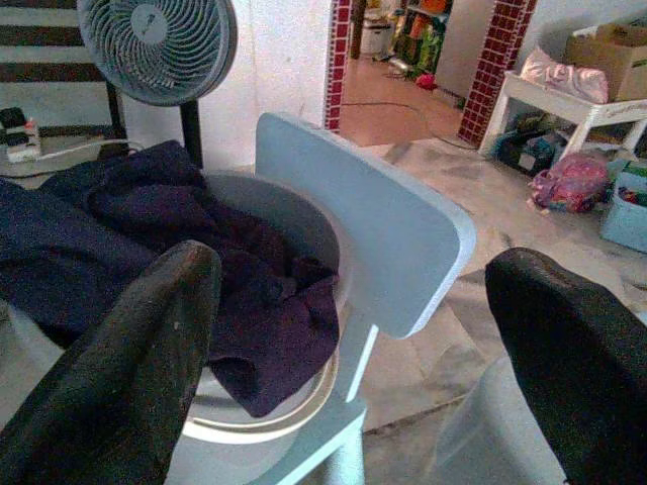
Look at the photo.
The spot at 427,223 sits 0.448m from the camera.
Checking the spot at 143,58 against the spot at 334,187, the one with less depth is the spot at 334,187.
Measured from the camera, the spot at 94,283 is 0.364m away.
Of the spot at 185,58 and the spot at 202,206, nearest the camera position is the spot at 202,206.
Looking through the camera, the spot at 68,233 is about 0.371m away.
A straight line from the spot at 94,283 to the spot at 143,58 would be 0.557m long.
